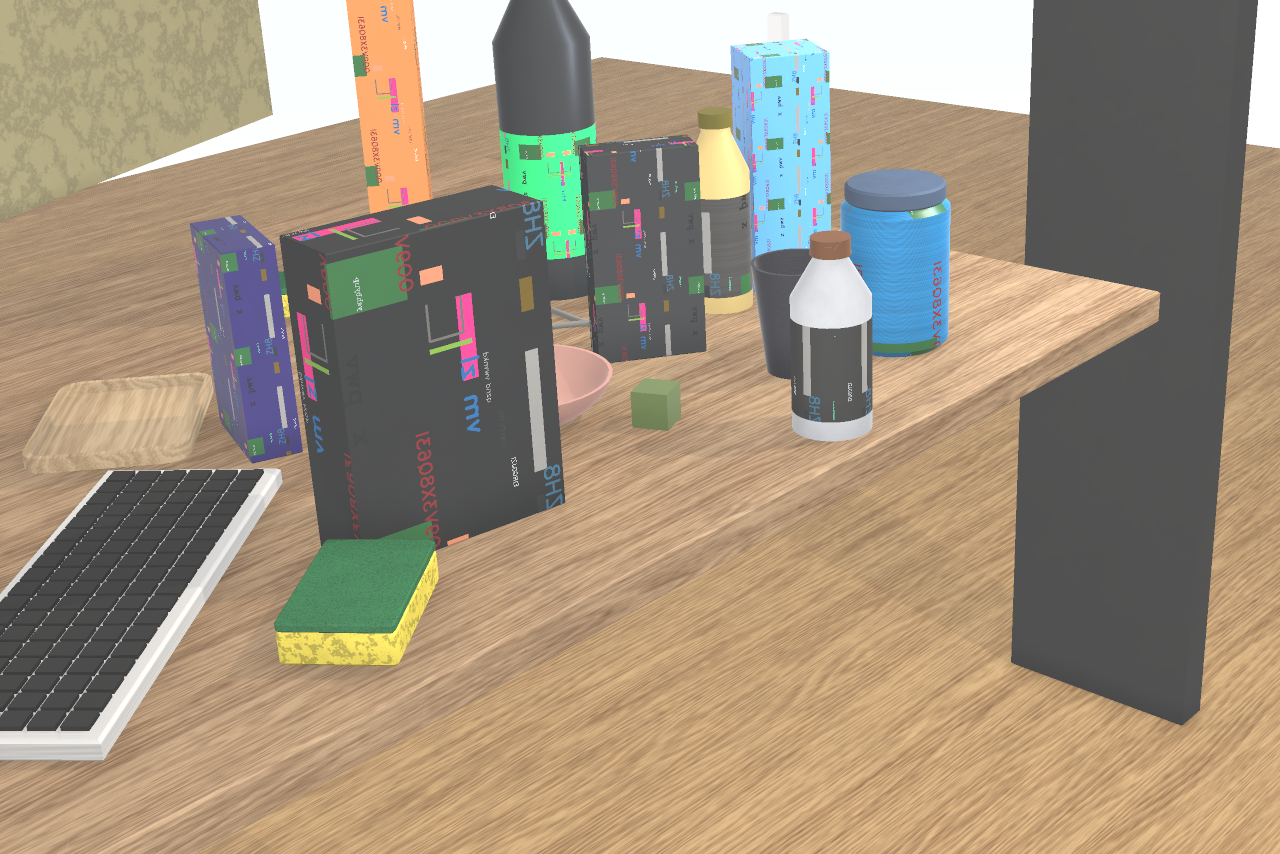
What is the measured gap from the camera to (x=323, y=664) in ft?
3.406

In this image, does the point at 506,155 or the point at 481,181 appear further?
the point at 481,181

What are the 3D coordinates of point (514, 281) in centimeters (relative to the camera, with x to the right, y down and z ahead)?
(-8.1, -9.4, 115.0)

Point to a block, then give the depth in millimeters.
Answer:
[655,404], 1334 millimeters

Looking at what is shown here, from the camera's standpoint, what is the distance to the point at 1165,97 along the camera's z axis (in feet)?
7.619

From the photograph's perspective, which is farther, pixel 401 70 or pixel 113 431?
pixel 401 70

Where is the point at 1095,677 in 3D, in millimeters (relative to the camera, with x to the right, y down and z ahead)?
(695, 382, 2704)

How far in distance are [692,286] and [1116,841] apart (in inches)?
50.30

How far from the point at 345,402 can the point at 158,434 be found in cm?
34.1

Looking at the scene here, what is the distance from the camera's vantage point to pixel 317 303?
1.085 m

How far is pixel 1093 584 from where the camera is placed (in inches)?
104.38

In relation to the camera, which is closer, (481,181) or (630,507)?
(630,507)

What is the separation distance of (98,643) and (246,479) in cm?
23.4

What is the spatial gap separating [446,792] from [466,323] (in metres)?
1.557

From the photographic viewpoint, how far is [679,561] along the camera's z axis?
116.2 centimetres

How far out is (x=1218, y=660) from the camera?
109.89 inches

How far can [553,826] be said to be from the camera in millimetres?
2474

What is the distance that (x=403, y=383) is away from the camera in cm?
111.9
